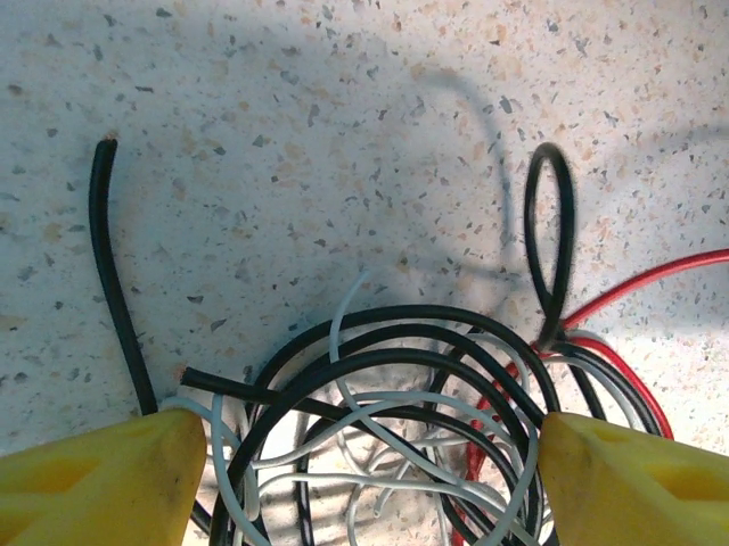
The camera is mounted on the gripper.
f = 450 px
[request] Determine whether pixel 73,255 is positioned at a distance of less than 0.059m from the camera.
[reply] no
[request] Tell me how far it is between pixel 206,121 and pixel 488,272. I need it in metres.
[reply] 0.083m
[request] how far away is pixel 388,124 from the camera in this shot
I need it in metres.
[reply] 0.108m
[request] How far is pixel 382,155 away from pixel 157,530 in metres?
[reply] 0.090m
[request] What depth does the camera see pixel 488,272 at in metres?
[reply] 0.127m
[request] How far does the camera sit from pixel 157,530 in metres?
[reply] 0.075m
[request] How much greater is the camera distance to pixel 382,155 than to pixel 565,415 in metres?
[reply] 0.023m
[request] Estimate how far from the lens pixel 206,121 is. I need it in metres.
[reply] 0.092m
